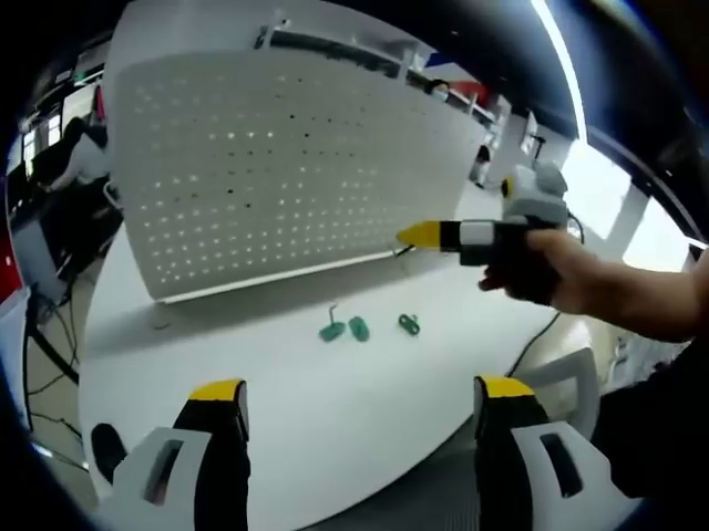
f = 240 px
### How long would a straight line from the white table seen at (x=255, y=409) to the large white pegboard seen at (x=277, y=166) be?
322 millimeters.

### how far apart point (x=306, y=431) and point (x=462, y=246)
270 millimeters.

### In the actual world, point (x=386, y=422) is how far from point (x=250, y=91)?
450 millimeters.

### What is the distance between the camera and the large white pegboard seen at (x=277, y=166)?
289 millimeters.

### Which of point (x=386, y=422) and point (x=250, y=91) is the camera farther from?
Point (x=386, y=422).

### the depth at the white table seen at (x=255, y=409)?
236 millimeters.

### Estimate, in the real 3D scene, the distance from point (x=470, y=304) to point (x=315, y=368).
367 millimeters.

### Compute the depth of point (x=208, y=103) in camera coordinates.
179 millimeters.

